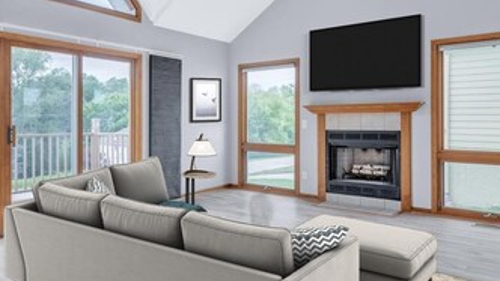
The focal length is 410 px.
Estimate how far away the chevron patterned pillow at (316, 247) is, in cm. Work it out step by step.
Opposite edges: (292, 258), (348, 228)
Actual span ≈ 29.3 cm
Span in the image = √((348 - 292)² + (258 - 228)²) = 64 px
Depth = focal length × actual span / span in the image = 410 × 29.3 / 64 = 187.7 cm
